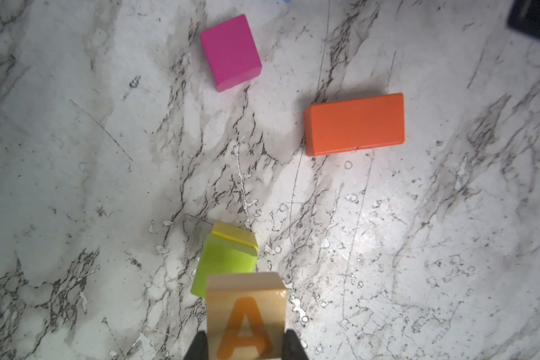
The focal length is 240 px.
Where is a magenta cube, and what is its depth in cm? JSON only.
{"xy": [227, 41], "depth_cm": 14.6}
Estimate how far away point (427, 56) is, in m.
0.164
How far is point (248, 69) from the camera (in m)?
0.149
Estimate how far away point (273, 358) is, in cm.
9.4
